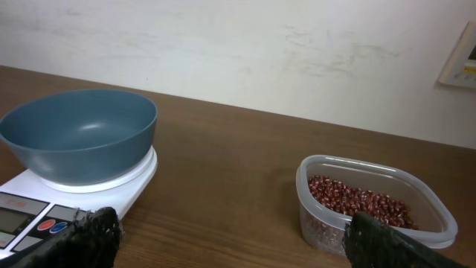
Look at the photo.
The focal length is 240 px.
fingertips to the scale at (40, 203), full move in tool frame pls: left by 22.4 centimeters, down by 11.5 centimeters, forward by 14.1 centimeters
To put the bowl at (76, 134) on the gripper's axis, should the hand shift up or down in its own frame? down
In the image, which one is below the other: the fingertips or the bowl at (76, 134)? the fingertips
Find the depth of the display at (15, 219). 25.4 centimeters
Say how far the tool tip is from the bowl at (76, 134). 35.4 centimeters
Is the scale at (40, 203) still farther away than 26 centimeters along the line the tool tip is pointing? no
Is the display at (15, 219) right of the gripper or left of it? left
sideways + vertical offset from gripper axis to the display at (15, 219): left by 23.5 centimeters, down by 11.8 centimeters
